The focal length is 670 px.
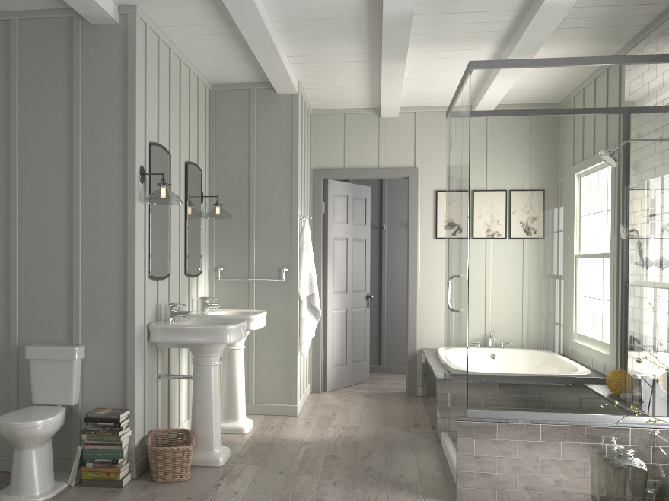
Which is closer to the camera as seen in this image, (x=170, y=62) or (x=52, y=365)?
(x=52, y=365)

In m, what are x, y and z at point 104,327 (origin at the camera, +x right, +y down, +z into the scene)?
(-1.36, 0.45, 3.88)

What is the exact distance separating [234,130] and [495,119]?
2.62 meters

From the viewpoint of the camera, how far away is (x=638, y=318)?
3604 millimetres

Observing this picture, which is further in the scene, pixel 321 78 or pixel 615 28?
pixel 321 78

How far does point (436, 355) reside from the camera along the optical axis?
19.8 feet

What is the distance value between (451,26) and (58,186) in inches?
103

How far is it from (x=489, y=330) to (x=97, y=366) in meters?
2.25

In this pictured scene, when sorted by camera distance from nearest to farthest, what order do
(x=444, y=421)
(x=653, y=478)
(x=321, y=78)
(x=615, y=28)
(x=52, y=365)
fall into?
(x=653, y=478)
(x=52, y=365)
(x=615, y=28)
(x=444, y=421)
(x=321, y=78)

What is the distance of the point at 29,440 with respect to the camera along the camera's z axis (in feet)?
11.2

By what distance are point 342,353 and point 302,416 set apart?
55.5 inches

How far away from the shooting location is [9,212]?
155 inches

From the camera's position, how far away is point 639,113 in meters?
3.62

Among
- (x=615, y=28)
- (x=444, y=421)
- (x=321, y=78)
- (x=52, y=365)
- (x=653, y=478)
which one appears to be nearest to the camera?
(x=653, y=478)

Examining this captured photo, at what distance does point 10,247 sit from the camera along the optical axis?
12.8 ft

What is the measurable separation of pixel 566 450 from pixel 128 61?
3.24 meters

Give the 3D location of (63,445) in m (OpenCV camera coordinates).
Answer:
(-1.62, 1.17, 3.88)

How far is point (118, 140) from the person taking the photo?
12.8ft

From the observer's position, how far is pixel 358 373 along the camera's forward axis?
7107mm

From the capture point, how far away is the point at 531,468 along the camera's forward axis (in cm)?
358

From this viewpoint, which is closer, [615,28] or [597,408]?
[597,408]

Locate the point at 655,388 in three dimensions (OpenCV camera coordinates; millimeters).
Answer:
(1651, 717, 3595)

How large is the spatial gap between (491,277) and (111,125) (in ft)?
7.64
